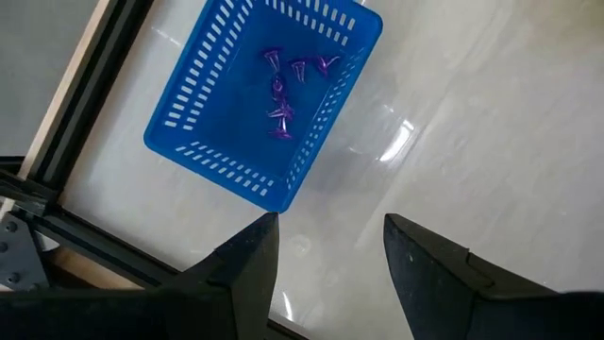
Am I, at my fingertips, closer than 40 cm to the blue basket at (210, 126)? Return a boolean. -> True
